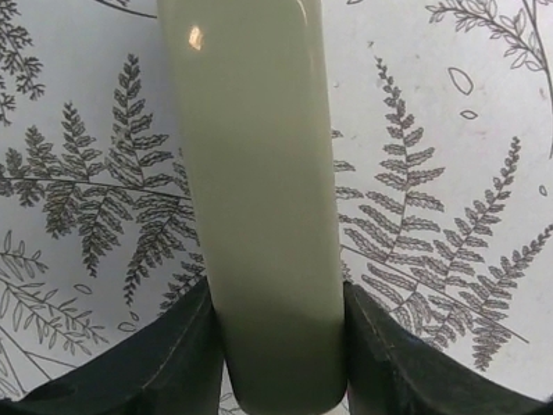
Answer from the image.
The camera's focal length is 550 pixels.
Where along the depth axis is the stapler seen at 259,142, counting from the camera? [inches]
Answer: Roughly 4.0 inches from the viewpoint.
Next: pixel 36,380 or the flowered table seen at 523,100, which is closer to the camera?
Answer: the flowered table seen at 523,100
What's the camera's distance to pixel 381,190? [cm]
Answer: Roughly 14.9 centimeters from the viewpoint.
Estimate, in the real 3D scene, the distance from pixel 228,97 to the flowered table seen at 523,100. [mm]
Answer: That's roughly 86 millimeters.
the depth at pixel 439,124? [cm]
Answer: It's roughly 14.4 centimeters from the lens.
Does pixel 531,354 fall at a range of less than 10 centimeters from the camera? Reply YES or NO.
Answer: NO
